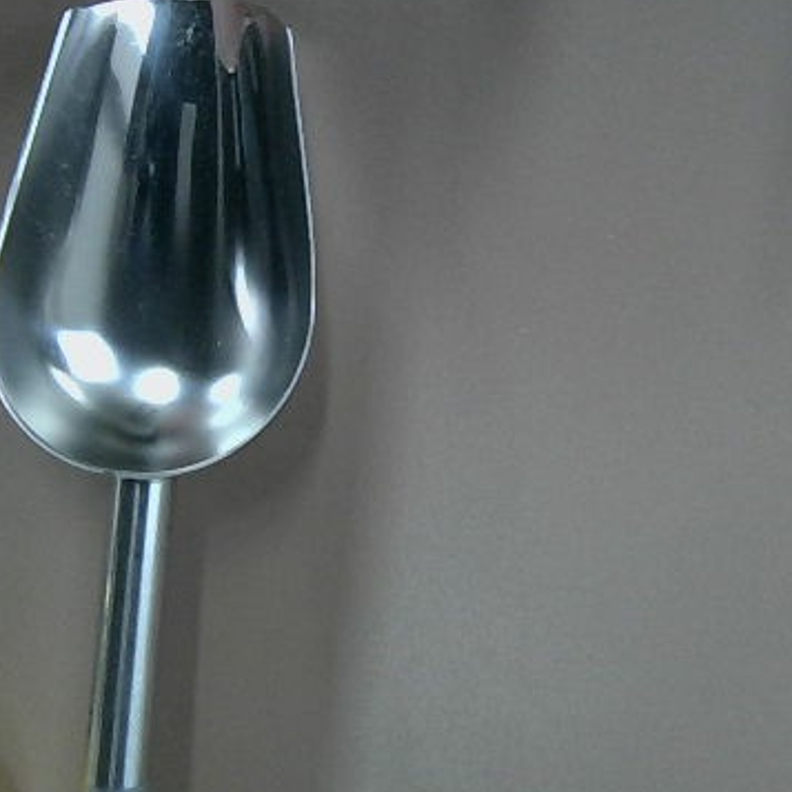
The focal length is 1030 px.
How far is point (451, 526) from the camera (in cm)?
33.9
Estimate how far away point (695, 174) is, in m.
0.318
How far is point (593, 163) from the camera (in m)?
0.320
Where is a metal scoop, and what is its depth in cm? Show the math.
Pixel: (149, 289)
Opposite edges: (3, 399), (285, 399)
Apparent span = 285 - 3 = 282 px
Actual span ≈ 8.1 cm
Depth = focal length × actual span / apparent span = 1030 × 8.1 / 282 = 29.6 cm
